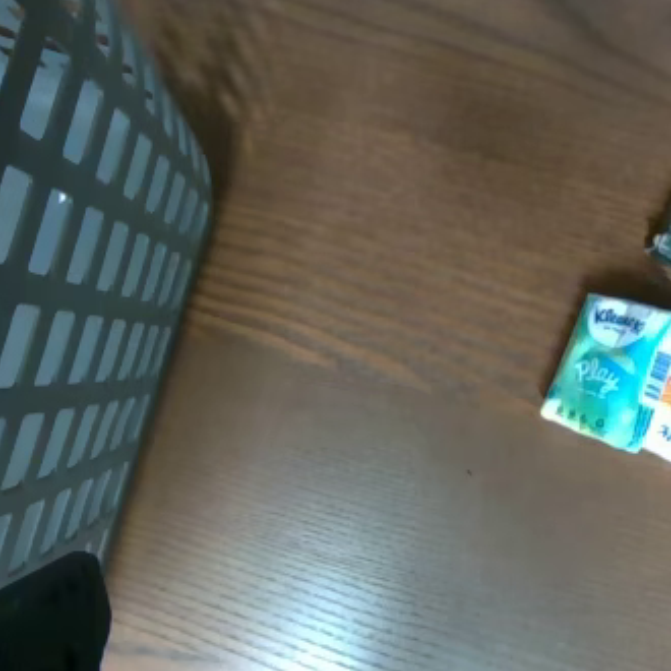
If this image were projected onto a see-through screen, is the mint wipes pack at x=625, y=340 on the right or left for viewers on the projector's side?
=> right
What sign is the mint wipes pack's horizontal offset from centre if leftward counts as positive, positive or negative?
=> negative
